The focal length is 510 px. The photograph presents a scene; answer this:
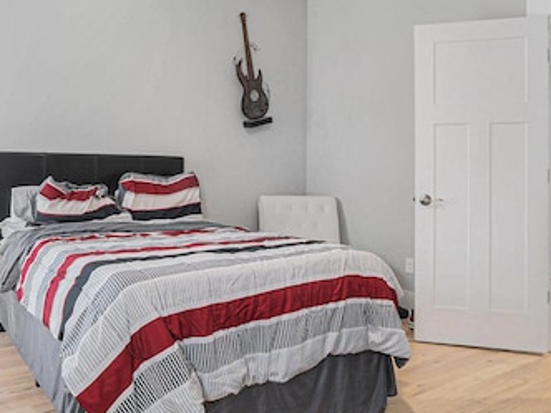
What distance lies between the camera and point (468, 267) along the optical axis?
3.55 m

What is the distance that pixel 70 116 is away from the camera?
3.52 meters

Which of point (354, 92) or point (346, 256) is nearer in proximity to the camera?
point (346, 256)

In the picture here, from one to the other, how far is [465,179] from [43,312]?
8.95 ft

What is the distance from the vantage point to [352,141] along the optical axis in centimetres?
457

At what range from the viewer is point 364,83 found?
14.6ft

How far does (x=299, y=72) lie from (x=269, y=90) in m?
0.41

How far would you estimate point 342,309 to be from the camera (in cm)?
224

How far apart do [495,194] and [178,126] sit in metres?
2.35

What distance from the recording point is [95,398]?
5.20 ft

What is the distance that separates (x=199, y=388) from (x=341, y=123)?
3.29m

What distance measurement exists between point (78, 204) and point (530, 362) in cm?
286

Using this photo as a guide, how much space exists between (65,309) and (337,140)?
3.32 meters

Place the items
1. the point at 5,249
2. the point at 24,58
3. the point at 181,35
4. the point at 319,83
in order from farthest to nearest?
the point at 319,83 > the point at 181,35 > the point at 24,58 > the point at 5,249

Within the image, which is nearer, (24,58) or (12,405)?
(12,405)

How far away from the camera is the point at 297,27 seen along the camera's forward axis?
4.82 m

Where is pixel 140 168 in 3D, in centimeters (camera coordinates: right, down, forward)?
(-103, -29, 378)

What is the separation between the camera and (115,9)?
3.68m

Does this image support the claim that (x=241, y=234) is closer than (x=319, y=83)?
Yes

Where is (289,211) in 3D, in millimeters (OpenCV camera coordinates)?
(107, 38, 4561)

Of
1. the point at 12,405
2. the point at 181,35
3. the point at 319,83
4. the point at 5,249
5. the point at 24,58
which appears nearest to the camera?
the point at 12,405

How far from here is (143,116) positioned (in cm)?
388

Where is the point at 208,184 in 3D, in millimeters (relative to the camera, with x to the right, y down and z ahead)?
(-583, -187, 4316)
